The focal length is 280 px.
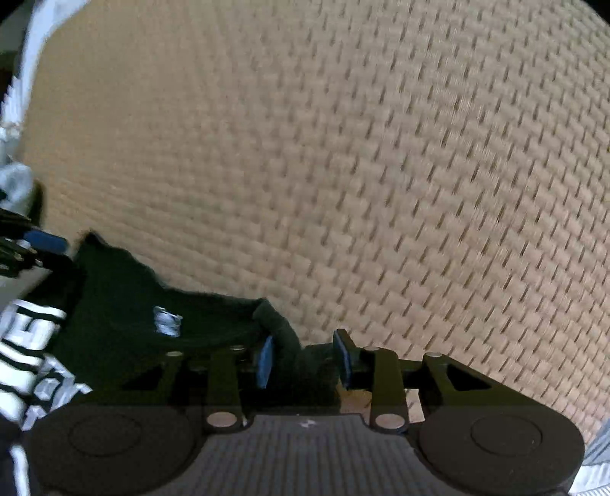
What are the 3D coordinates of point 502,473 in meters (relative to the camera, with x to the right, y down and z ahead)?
(0.036, 0.037, 0.032)

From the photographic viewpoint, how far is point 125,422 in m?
0.048

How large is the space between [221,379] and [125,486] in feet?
0.140

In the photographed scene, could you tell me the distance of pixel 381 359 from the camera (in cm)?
8.9

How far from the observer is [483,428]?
4.6cm

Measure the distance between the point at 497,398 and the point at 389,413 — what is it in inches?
1.22

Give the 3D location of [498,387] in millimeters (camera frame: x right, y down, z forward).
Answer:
(55, 33, 61)

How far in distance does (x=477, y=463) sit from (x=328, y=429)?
0.104ft

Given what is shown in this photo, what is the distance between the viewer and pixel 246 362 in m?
0.089

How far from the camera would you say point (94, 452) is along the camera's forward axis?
37mm

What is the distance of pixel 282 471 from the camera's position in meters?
0.041

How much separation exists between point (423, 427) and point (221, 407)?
0.147 ft

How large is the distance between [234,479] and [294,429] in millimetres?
18

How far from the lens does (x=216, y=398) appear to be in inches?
2.50

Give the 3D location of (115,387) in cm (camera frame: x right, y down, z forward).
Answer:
(-4.8, 3.2, 6.0)

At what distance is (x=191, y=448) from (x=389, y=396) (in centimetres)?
4.9

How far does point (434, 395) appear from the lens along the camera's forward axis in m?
0.068

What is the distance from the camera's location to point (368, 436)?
0.050m
